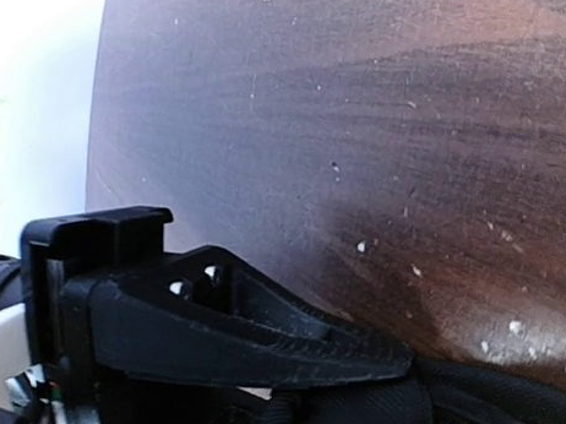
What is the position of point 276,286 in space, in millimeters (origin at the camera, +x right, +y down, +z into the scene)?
(-2, 23, 130)

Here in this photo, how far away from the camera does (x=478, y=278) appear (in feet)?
0.31

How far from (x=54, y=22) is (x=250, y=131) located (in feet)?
1.84

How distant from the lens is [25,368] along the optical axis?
10.1cm

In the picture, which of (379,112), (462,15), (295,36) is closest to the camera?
(462,15)

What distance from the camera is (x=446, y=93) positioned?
0.10m

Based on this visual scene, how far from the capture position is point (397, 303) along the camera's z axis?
0.11m

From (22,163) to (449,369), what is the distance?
68.0 centimetres

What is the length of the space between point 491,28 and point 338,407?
102 millimetres

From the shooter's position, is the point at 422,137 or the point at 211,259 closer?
the point at 422,137

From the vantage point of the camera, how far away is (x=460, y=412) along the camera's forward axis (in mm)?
93

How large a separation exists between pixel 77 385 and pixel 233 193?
0.387 feet

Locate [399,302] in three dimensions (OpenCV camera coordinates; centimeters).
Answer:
(3.4, 2.6, 11.4)

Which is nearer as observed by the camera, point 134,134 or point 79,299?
point 79,299

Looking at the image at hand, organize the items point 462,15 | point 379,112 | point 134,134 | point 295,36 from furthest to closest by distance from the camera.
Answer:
point 134,134 > point 295,36 > point 379,112 > point 462,15

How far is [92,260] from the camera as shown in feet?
0.37

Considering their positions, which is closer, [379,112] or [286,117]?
[379,112]

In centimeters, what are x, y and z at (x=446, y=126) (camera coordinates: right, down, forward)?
(4.2, -2.2, 10.0)

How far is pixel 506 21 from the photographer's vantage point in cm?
8.3

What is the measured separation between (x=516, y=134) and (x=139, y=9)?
1.233 feet

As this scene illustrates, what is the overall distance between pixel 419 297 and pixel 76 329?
9.2cm

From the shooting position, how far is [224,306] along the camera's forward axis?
13.6 centimetres

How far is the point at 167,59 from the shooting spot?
0.28m
